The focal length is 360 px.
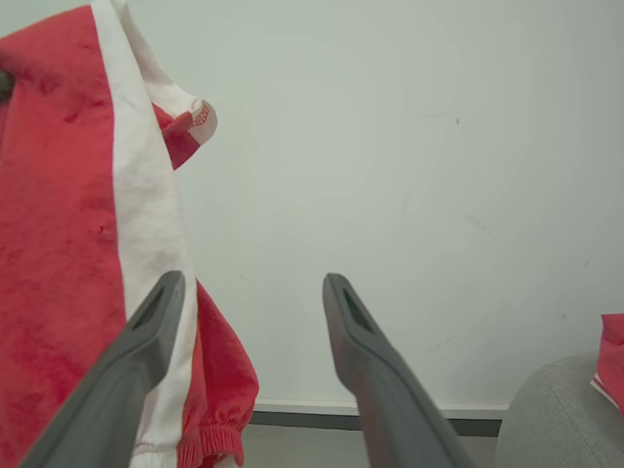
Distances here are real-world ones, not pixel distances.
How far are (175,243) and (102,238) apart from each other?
0.029 metres

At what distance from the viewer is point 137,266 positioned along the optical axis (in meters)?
0.131

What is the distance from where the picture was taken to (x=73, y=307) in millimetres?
120

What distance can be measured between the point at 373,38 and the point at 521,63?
20.9cm

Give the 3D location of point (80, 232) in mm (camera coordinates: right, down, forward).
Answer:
(-91, -1, 125)

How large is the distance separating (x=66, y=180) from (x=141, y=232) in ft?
0.114

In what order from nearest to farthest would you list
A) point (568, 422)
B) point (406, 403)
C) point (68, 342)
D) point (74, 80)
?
1. point (406, 403)
2. point (68, 342)
3. point (74, 80)
4. point (568, 422)

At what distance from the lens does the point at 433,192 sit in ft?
1.998

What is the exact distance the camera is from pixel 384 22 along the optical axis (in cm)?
55.8

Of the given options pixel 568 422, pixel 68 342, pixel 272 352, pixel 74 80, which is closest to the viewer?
pixel 68 342

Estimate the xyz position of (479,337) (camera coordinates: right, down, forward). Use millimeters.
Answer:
(297, 187, 661)

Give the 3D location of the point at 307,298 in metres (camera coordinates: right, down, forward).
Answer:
(-0.012, 0.128, 0.689)

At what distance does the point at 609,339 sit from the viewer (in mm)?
352

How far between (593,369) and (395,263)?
314mm

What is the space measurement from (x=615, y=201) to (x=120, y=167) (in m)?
0.686

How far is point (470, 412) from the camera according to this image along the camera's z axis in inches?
27.26

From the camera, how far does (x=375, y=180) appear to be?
0.617 meters

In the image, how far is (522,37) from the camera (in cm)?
54.1

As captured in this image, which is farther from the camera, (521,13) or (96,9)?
(521,13)

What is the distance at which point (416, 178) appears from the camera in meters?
0.608

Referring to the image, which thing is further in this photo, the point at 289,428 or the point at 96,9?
the point at 289,428

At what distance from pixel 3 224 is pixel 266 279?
0.582m

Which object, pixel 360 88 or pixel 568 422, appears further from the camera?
pixel 360 88
